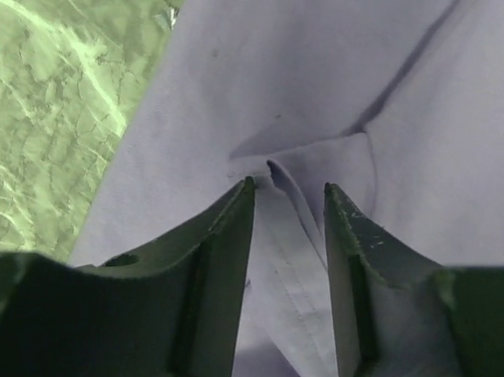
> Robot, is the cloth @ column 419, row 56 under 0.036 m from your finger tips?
No.
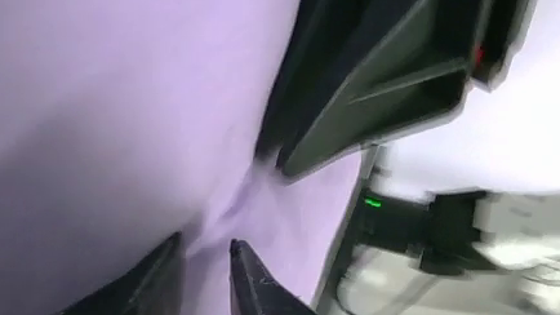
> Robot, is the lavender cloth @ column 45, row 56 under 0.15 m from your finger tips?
Yes.
